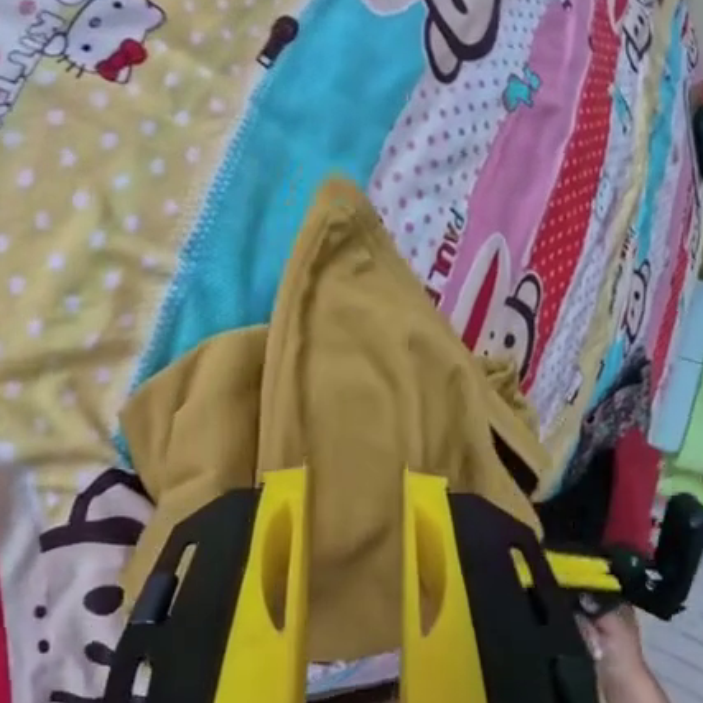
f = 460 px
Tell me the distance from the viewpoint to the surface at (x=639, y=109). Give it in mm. 609 millimetres.
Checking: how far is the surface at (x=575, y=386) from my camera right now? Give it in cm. 56.0 centimetres.
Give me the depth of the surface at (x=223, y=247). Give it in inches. 8.9 inches.
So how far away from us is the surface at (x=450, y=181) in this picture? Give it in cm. 34.7 centimetres.
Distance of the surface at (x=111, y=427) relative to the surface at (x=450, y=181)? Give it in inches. 11.3 inches.
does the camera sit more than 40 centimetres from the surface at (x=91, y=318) No.
